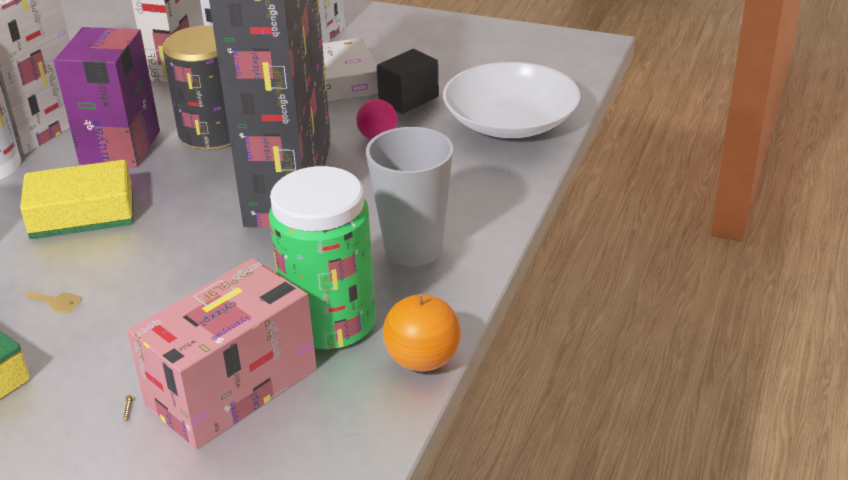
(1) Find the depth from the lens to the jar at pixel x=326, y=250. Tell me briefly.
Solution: Depth: 87.2 cm.
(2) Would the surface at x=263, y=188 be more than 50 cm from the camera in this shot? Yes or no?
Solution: yes
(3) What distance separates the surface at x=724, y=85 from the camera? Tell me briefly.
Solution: 255.4 cm.
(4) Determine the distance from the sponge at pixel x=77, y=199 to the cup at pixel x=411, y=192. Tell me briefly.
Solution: The distance is about 32.6 cm.
